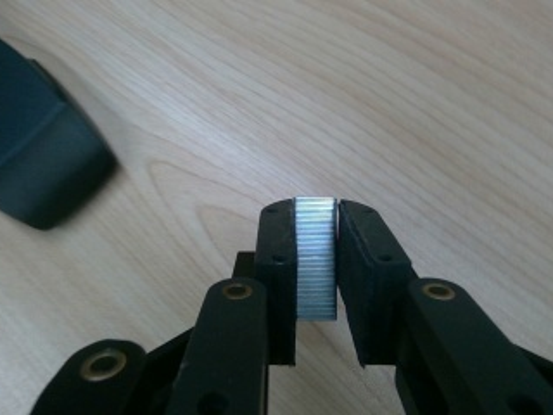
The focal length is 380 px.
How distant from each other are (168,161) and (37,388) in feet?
0.30

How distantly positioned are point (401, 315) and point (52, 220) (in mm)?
126

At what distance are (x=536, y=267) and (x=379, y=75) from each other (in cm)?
9.6

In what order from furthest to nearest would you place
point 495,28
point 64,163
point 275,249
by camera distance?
1. point 495,28
2. point 64,163
3. point 275,249

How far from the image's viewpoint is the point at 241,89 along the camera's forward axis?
6.20 inches

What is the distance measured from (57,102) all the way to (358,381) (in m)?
0.15

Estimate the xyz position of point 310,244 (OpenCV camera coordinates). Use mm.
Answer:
(9, 10, 102)

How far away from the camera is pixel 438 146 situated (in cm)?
14.8

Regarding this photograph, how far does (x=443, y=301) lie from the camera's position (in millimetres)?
67

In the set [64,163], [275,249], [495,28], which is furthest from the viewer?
[495,28]

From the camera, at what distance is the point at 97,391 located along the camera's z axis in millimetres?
53

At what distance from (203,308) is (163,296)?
0.253ft

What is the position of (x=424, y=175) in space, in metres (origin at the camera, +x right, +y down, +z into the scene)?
(0.058, -0.012, 0.145)

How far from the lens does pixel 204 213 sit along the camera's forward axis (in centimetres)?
14.5

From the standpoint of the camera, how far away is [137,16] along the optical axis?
0.17 metres

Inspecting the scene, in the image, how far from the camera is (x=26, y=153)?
0.14 m

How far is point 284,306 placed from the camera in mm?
78

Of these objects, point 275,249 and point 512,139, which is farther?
point 512,139

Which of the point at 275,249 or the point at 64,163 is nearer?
the point at 275,249

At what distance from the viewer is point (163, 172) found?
0.15m

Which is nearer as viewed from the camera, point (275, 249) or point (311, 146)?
point (275, 249)

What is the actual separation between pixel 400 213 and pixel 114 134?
118mm

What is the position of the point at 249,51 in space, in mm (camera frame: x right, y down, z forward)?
(-11, -67, 162)
